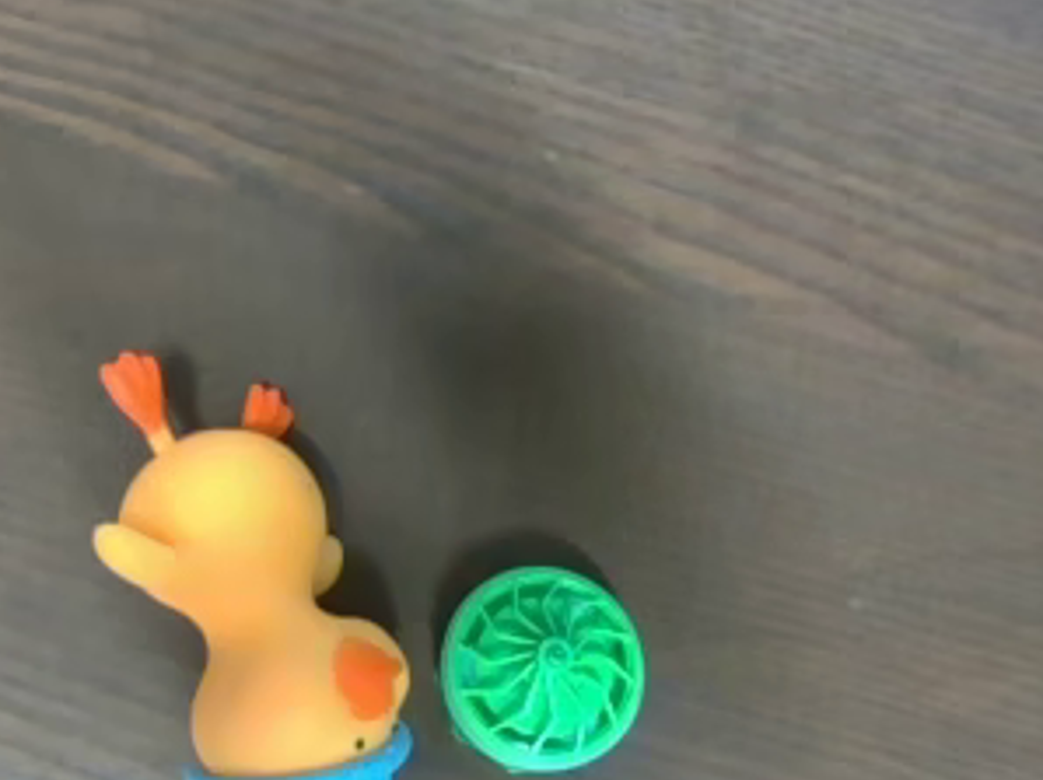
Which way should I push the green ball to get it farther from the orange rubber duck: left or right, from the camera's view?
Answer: right
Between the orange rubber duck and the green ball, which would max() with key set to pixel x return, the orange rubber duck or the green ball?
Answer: the green ball
